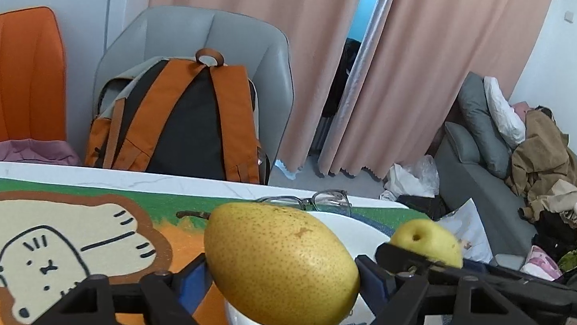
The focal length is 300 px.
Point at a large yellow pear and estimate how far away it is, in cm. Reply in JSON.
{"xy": [277, 264], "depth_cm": 10.8}
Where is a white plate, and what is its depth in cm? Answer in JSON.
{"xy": [359, 238], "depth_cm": 31.3}
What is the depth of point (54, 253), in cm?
22.1
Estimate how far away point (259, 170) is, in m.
0.602
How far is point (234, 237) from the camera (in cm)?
11.7
